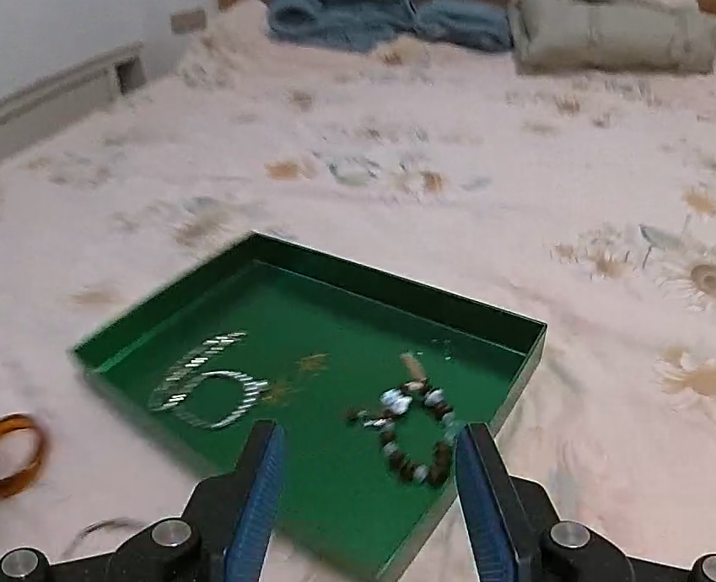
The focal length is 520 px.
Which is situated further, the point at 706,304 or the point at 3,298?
the point at 3,298

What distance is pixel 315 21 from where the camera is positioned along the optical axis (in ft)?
4.317

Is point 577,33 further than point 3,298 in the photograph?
Yes

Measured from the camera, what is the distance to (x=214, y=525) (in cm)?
8.1

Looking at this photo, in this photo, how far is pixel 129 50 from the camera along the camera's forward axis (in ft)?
6.174

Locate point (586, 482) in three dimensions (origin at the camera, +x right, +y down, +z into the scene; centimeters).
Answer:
(13.7, 11.5, 27.7)

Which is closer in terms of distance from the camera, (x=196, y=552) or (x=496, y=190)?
(x=196, y=552)

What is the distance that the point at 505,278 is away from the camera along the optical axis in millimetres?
460

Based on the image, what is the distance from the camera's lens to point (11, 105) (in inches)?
54.66

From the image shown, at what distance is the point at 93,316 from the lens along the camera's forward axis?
0.470m

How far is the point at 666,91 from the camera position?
985 millimetres

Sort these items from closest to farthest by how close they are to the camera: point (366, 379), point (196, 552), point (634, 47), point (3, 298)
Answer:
point (196, 552) < point (366, 379) < point (3, 298) < point (634, 47)

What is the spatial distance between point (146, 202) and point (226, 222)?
17.7 centimetres

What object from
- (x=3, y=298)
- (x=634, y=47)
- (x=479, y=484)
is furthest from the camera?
(x=634, y=47)

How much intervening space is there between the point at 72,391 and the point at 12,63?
5.175ft

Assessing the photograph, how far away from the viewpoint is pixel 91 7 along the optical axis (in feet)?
5.288

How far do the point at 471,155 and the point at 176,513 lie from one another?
1.996 ft

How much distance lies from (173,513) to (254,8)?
1.609 meters

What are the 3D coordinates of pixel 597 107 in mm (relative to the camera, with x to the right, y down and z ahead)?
(474, -367, 913)

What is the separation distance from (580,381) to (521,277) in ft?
0.455

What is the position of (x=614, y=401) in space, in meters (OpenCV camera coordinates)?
(0.178, 0.077, 0.326)

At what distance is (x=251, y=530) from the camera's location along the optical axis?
86mm
